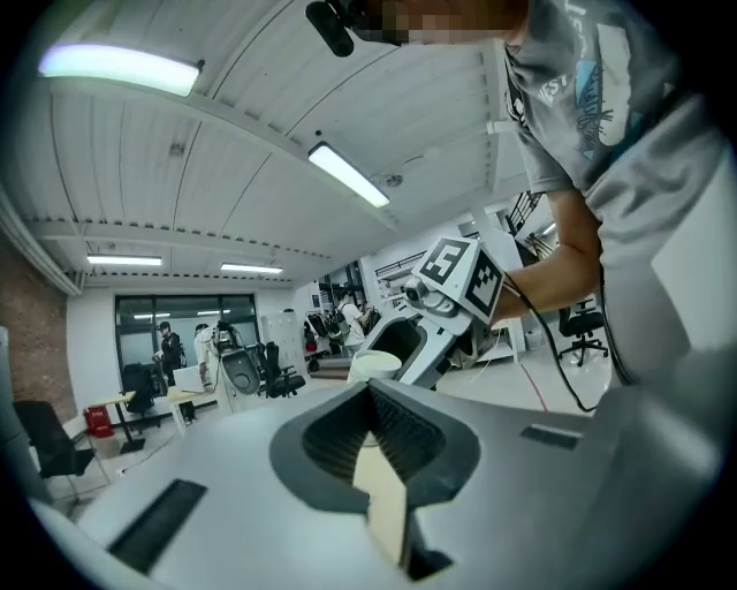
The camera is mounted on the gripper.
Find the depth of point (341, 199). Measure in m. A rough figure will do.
2.4

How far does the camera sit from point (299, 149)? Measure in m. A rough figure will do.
1.3

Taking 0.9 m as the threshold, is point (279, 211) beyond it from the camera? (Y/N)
Y

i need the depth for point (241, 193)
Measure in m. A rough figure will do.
1.7

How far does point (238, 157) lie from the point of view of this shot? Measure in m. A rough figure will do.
1.2

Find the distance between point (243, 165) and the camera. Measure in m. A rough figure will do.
1.3

